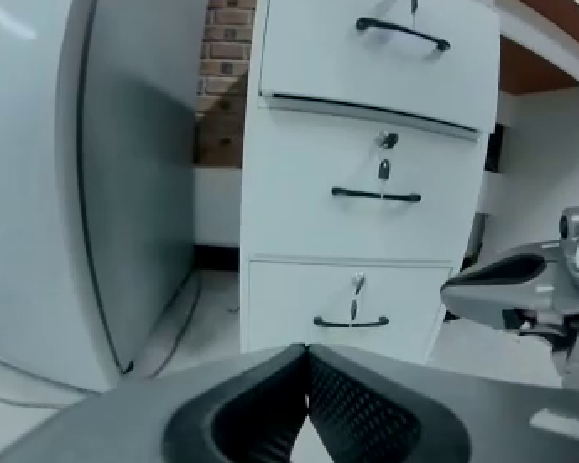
<question>Distance of the top handle at (x=396, y=27) from the lens in centimetres? Reply in plain English.</question>
<answer>Looks like 20.7 centimeters.</answer>
<question>which one is more distant pixel (x=224, y=4) or pixel (x=170, y=391)
Reply in plain English.</question>
<answer>I think pixel (x=224, y=4).</answer>
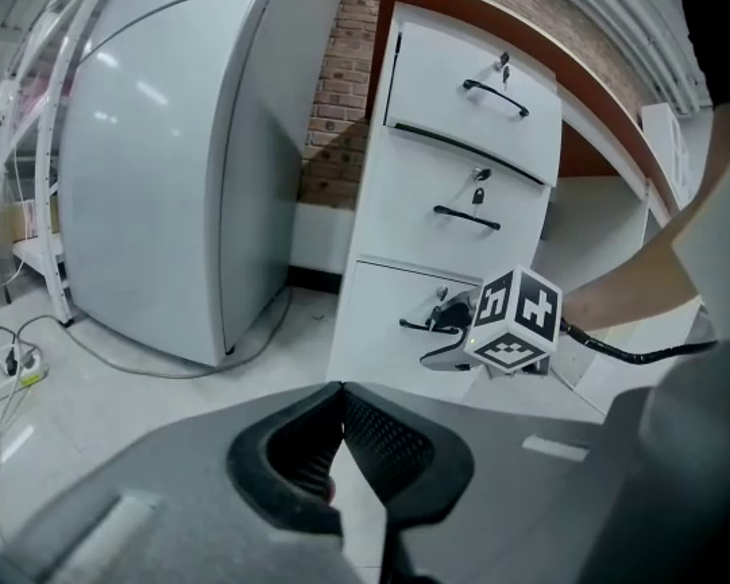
<question>Distance of the lowest drawer at (x=389, y=298) from the lens in centimetres? Reply in plain English.</question>
<answer>Looks like 33.6 centimeters.</answer>
<question>which one is more distant pixel (x=178, y=238) or pixel (x=529, y=304)
Reply in plain English.</question>
<answer>I think pixel (x=178, y=238).</answer>
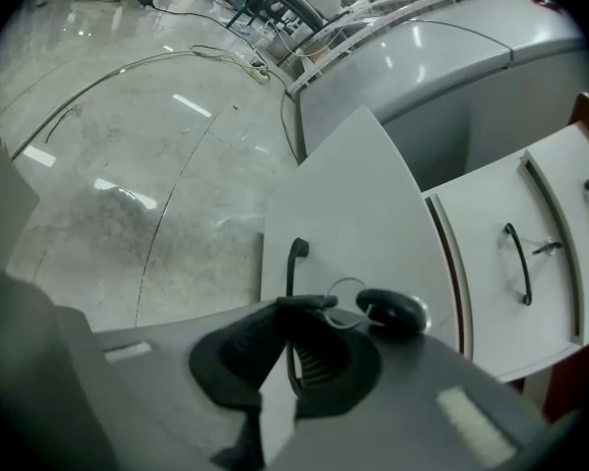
<question>Distance of pixel (x=271, y=221) from the lens in centimetres? Reply in plain English.</question>
<answer>Looks like 18.6 centimeters.</answer>
<question>which one is more distant pixel (x=431, y=266) or pixel (x=274, y=156)
Reply in plain English.</question>
<answer>I think pixel (x=274, y=156).</answer>
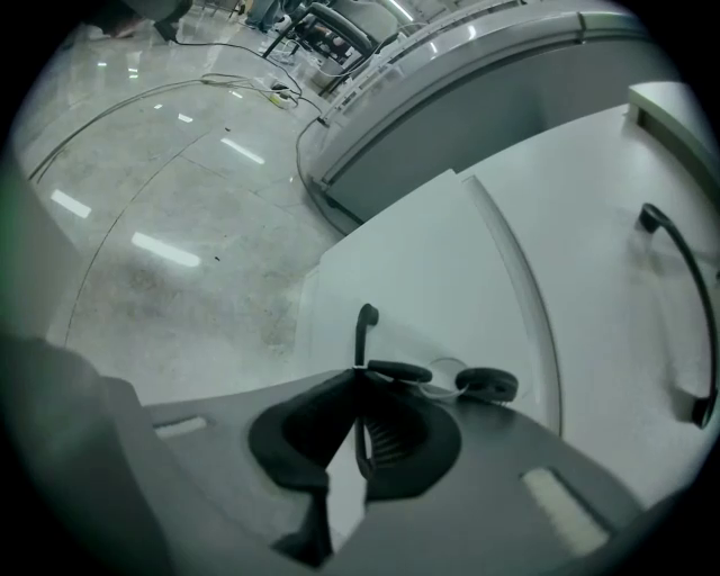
<question>Distance of the bottom drawer at (x=429, y=281) from the lens in centimetres? Reply in plain English.</question>
<answer>Looks like 11.9 centimeters.</answer>
<question>which one is more distant pixel (x=457, y=248) or pixel (x=430, y=134)
Reply in plain English.</question>
<answer>I think pixel (x=430, y=134).</answer>
